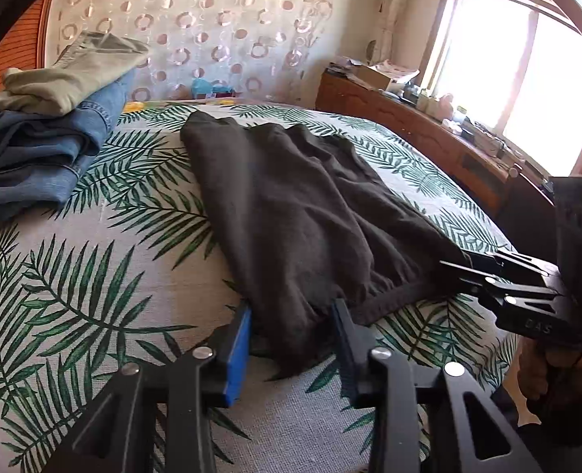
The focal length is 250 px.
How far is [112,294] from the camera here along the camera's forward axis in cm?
11.0

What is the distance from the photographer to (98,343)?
88mm

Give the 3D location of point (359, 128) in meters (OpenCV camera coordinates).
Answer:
(0.125, -0.199, 0.416)

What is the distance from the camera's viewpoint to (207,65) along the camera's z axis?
59.06 inches

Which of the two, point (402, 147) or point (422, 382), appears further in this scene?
point (402, 147)

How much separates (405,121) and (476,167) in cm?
55.4

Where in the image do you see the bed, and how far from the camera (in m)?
(97, 265), 0.118 m

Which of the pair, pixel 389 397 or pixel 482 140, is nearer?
pixel 389 397

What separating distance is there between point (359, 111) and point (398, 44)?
802 mm

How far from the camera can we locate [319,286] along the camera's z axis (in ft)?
0.441

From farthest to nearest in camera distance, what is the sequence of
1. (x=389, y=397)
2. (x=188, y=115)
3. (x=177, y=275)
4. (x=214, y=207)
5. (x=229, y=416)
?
(x=188, y=115) → (x=214, y=207) → (x=177, y=275) → (x=229, y=416) → (x=389, y=397)

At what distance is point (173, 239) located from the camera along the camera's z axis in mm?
148

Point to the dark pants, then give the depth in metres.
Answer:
[298,217], 0.157 metres

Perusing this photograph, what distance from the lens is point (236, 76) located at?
5.377ft

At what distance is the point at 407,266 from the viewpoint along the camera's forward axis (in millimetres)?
161

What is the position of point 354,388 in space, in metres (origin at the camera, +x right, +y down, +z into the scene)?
(0.019, 0.045, 0.063)

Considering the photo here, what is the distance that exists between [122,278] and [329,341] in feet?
0.393

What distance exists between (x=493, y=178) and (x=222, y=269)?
1.326 m

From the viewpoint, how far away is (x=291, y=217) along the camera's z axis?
15.6cm
